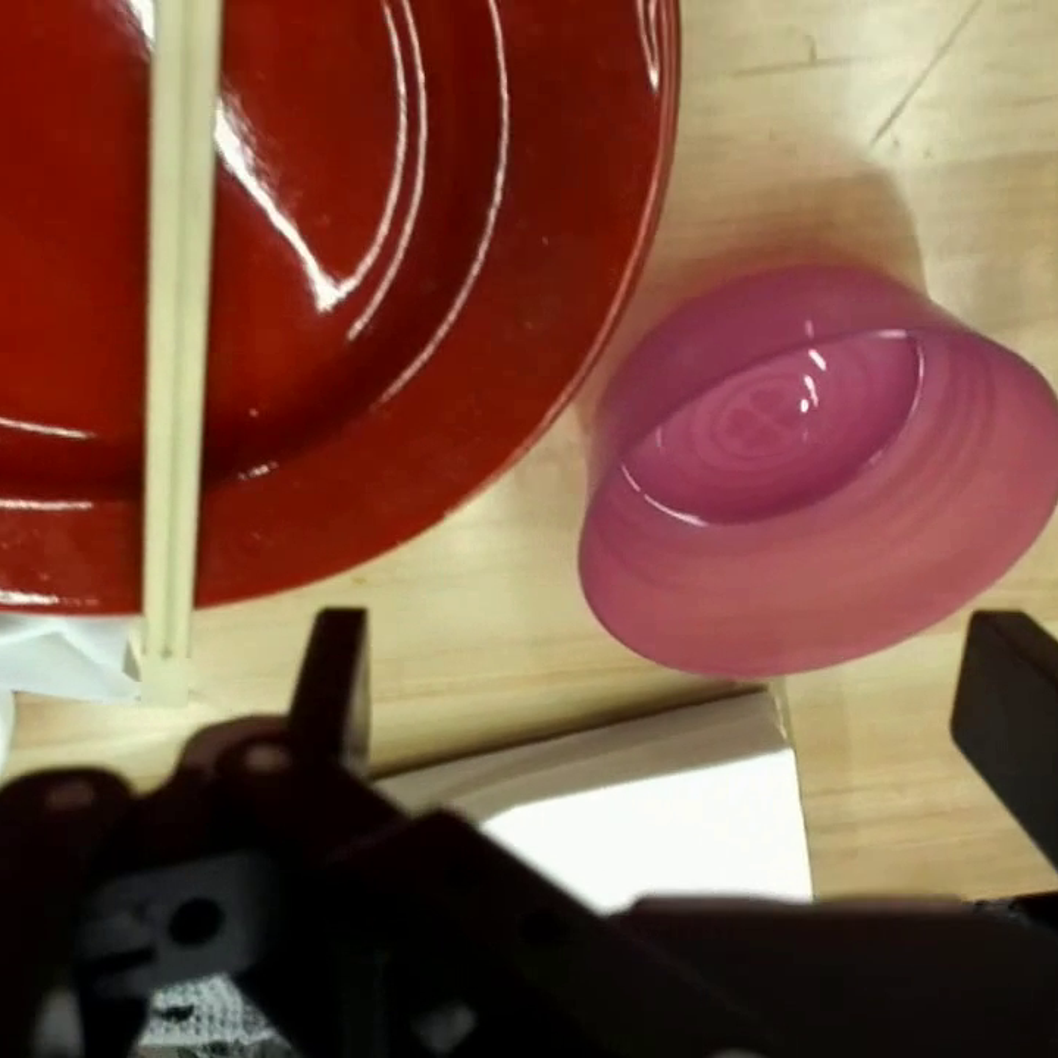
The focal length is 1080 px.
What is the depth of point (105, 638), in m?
0.30
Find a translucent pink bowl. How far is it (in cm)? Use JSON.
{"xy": [829, 453], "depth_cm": 30.9}
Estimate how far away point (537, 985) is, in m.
0.08
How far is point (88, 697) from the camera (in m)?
0.31
